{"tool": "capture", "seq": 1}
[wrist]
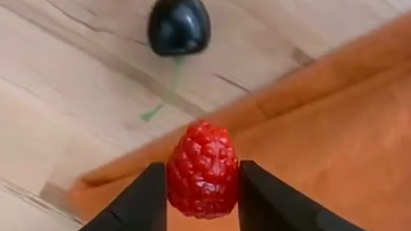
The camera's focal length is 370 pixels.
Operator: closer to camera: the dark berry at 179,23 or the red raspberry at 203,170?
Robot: red raspberry
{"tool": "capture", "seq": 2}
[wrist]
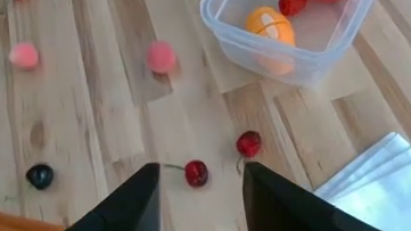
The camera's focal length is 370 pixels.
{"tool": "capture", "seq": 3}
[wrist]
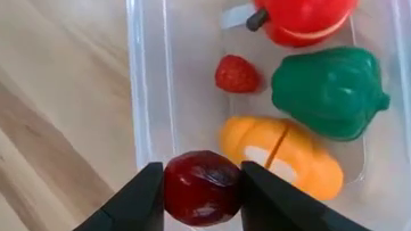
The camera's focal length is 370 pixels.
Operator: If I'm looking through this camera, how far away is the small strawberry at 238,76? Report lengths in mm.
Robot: 223
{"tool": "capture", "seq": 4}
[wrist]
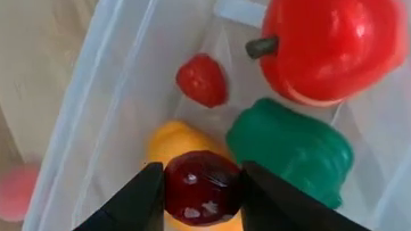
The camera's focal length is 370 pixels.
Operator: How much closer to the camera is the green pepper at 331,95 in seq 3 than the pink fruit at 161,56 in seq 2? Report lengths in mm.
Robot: 195
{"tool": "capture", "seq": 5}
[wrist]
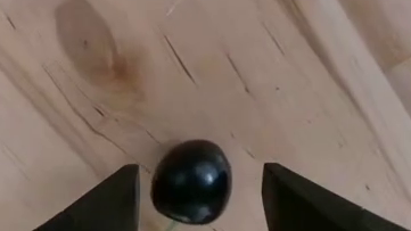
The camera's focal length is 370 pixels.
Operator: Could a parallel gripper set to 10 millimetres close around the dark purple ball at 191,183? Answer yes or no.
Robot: no
